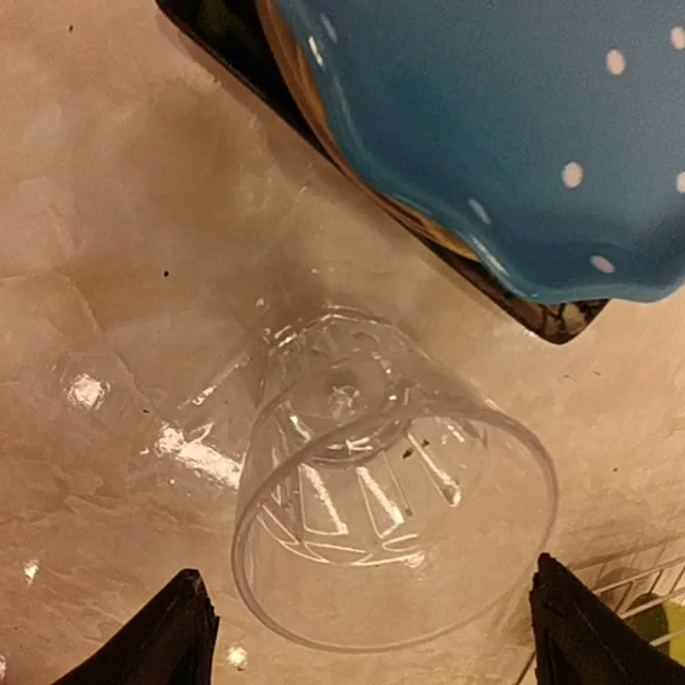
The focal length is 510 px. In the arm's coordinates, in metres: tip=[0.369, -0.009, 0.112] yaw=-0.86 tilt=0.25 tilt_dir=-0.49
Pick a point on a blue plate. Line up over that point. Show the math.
Blue plate: pixel (598, 143)
Going straight down, the gripper lands at: (302, 381)
Gap right in the picture ~ 0.079 m
Gap up in the picture ~ 0.087 m
Picture right, in the arm's axes = (cos(yaw), sin(yaw)) = (cos(-0.86), sin(-0.86)) = (0.652, -0.758)
Picture up, in the arm's axes = (-sin(yaw), cos(yaw)) = (0.758, 0.652)
Move = gap right * picture right + gap up * picture up = 0.079 * (0.652, -0.758) + 0.087 * (0.758, 0.652) = (0.117, -0.003) m
New position = tip + move = (0.369, -0.009) + (0.117, -0.003) = (0.486, -0.012) m
Distance to move = sqrt(0.117**2 + (-0.003)**2) = 0.117 m
Lined up before moving (within 0.02 m)? 0.117 >= 0.02, so no
